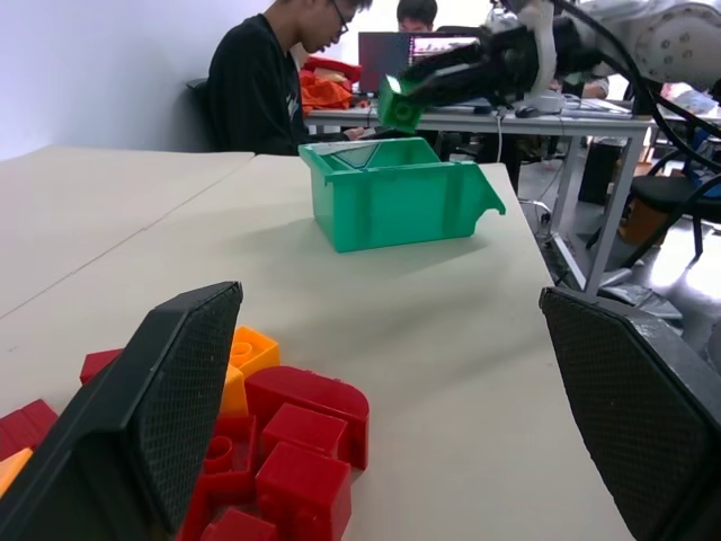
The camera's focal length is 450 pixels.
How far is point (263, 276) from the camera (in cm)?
36.3
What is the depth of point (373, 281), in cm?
36.0
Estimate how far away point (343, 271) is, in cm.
37.4
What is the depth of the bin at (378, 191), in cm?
43.2
